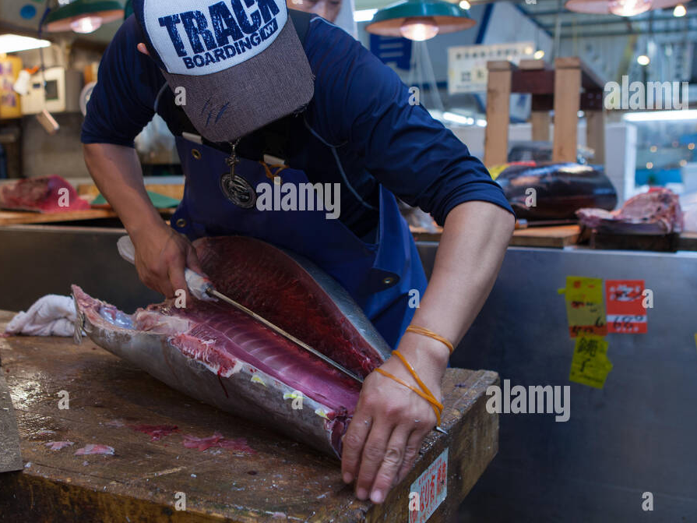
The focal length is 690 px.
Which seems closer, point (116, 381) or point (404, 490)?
point (404, 490)

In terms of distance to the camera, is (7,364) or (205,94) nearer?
(205,94)

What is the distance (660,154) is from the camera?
20.3 meters

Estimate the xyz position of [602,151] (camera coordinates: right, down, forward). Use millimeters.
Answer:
(1932, -844, 5382)

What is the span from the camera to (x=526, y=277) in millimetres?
2660

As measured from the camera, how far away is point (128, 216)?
177 centimetres

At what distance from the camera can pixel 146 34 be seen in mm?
1259

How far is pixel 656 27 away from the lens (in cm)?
1762

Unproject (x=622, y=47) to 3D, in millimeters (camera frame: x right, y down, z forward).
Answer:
(6568, -5145, 16873)

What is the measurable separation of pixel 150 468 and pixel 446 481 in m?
0.57

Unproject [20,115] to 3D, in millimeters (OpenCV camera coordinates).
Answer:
(-4009, -1779, 8076)

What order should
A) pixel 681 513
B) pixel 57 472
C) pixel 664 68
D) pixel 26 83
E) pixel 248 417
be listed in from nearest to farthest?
pixel 57 472 → pixel 248 417 → pixel 681 513 → pixel 26 83 → pixel 664 68

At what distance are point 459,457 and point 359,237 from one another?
0.56m

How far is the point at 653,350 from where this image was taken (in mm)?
2493

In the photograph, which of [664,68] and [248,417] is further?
[664,68]

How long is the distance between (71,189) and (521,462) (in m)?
3.00

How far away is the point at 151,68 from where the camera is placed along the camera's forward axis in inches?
63.0

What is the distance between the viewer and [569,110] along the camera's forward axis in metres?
3.95

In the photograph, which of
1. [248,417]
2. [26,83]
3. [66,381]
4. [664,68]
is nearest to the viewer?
[248,417]

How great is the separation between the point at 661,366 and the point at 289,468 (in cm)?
178

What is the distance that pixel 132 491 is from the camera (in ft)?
3.39

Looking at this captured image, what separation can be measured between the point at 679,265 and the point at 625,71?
1556cm

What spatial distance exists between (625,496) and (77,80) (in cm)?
723
